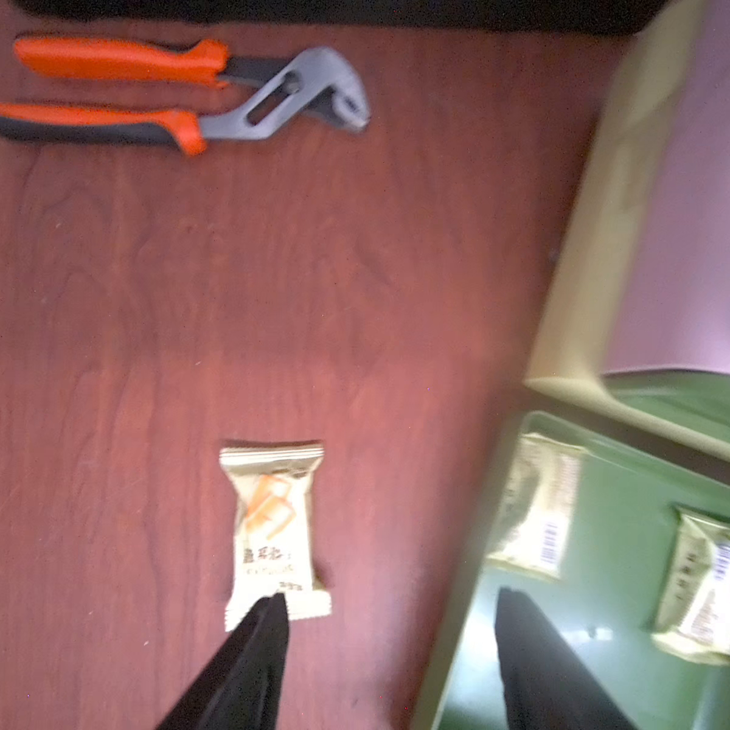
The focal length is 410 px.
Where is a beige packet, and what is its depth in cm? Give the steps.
Location: (718, 556)
Endpoints: (688, 660), (723, 523)
Size in the image = sqrt((723 - 688)^2 + (660 - 523)^2) = 141 px
Actual size: about 8.3 cm
Distance from the camera = focal length * actual size / size in the image = 410 * 8.3 / 141 = 24.1 cm
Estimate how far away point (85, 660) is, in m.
0.23
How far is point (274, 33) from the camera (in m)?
0.26
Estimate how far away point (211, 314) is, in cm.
24.6
